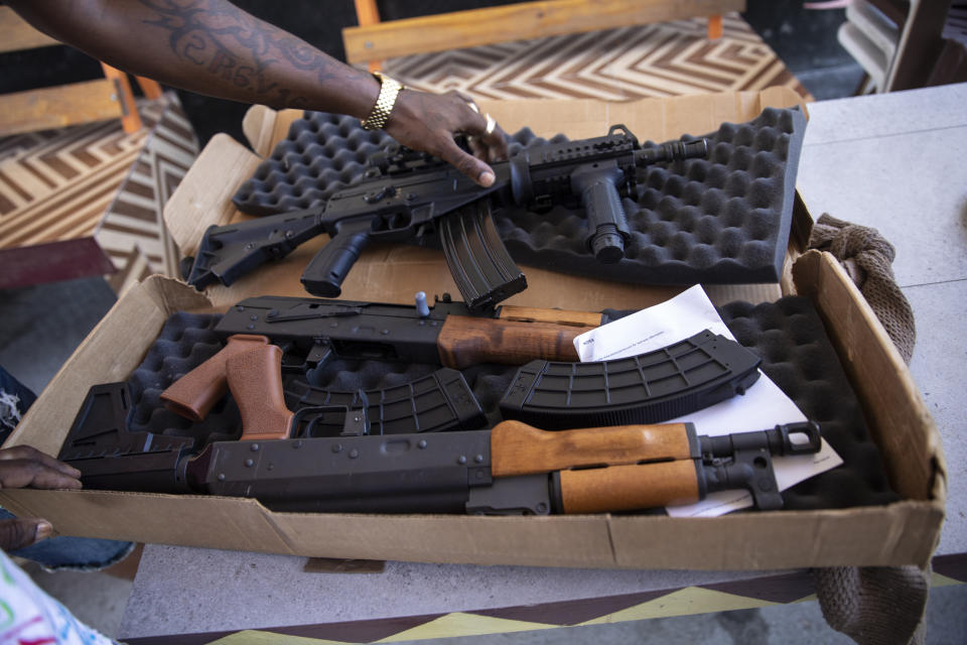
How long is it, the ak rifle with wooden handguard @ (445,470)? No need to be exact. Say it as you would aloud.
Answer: Sixty-five centimetres
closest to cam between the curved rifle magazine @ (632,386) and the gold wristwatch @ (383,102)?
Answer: The curved rifle magazine
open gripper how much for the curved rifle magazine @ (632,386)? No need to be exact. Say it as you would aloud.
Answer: Six centimetres
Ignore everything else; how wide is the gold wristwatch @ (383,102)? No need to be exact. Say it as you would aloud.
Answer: Two centimetres
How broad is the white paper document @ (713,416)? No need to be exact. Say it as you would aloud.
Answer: Twenty-two centimetres
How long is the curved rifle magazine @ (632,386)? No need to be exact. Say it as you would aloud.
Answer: Twenty-four centimetres
